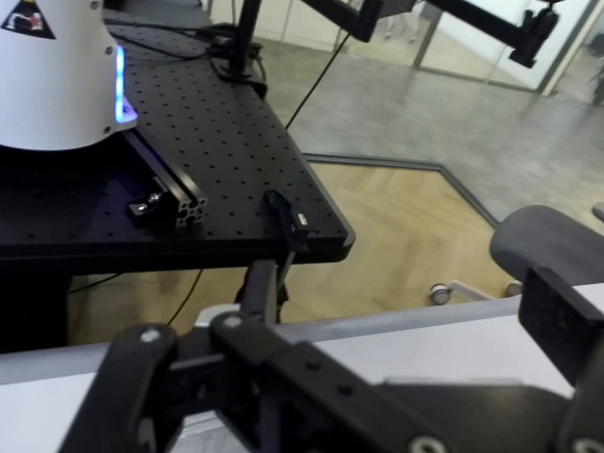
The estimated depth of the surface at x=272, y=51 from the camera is 334.6 cm.
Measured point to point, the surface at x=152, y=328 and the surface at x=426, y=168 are 265.0 cm apart.
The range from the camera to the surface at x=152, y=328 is 10.9 cm.
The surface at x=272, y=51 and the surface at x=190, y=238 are 317.3 cm apart.
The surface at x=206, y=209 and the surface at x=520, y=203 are 250.3 cm apart.
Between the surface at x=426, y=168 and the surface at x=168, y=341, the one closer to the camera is the surface at x=168, y=341.
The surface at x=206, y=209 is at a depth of 48.5 cm.
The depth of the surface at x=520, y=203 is 259.5 cm.
